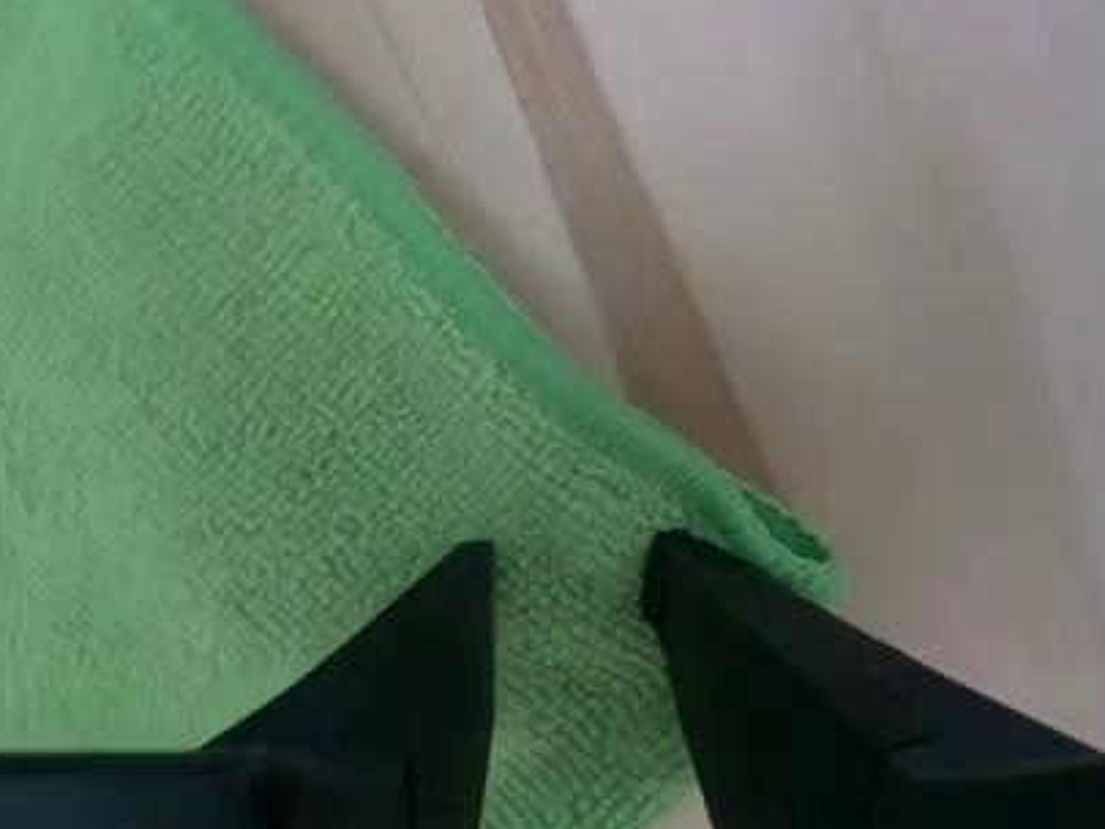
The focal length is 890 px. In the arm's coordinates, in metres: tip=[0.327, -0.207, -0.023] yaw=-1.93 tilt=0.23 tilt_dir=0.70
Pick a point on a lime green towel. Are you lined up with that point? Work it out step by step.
Lime green towel: pixel (23, 391)
Going straight down, the gripper lands at: (574, 577)
Gap right in the picture: about -0.081 m
Gap up in the picture: about 0.019 m
Picture right, in the arm's axes = (cos(yaw), sin(yaw)) = (cos(-1.93), sin(-1.93)) = (-0.352, -0.936)
Picture up, in the arm's axes = (-sin(yaw), cos(yaw)) = (0.936, -0.352)
Move = gap right * picture right + gap up * picture up = -0.081 * (-0.352, -0.936) + 0.019 * (0.936, -0.352) = (0.046, 0.069) m
Target = tip + move = (0.327, -0.207) + (0.046, 0.069) = (0.373, -0.138) m
Length of the move = sqrt(0.046^2 + 0.069^2) = 0.083 m
Lined up (within 0.02 m)? 0.083 >= 0.02, so no
